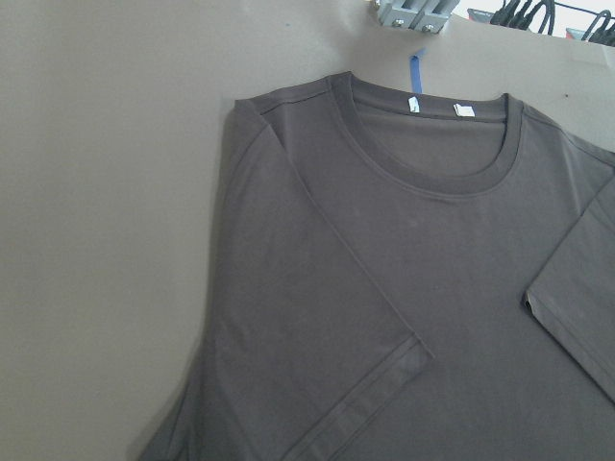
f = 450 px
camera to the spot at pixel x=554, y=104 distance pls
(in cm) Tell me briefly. Maybe 46.9 cm.
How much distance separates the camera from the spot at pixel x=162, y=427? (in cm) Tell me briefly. About 27.5 cm.
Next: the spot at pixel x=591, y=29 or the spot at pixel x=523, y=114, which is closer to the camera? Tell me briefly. The spot at pixel x=523, y=114 is closest.
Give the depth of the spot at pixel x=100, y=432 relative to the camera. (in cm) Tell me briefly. I'd say 26.6 cm.
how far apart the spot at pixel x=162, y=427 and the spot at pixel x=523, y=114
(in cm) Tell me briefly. Best guess: 42.4 cm.
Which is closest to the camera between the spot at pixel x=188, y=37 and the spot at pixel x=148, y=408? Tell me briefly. It looks like the spot at pixel x=148, y=408 is nearer.
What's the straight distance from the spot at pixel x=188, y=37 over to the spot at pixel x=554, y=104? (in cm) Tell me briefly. Estimated: 37.2 cm.
